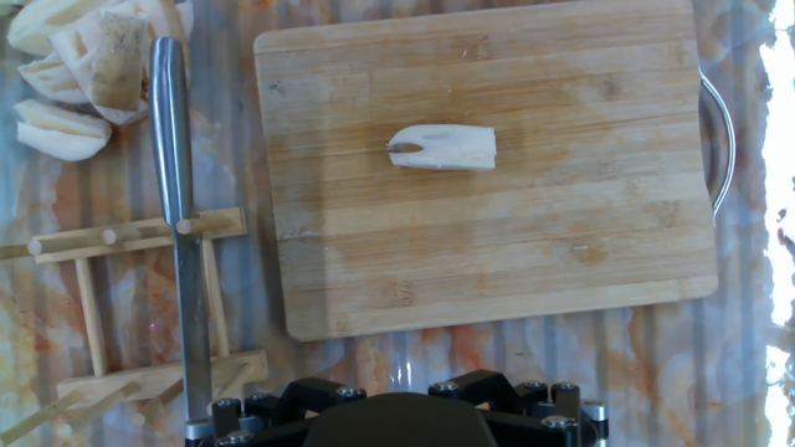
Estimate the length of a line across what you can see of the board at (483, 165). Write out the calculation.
True span ≈ 32.7 cm
Endpoints: (272, 187), (699, 143)
Span in pixels = √((699 − 272)² + (187 − 143)²) = 429 px
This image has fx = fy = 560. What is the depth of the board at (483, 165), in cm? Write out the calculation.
Depth = focal length × true span ÷ span in pixels = 560 × 32.7 ÷ 429 = 42.7 cm
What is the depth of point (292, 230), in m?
0.424
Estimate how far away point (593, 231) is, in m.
0.430
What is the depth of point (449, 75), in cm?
42.5
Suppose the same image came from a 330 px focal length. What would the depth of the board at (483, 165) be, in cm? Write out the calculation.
Depth = focal length × true span ÷ span in pixels = 330 × 32.7 ÷ 429 = 25.2 cm
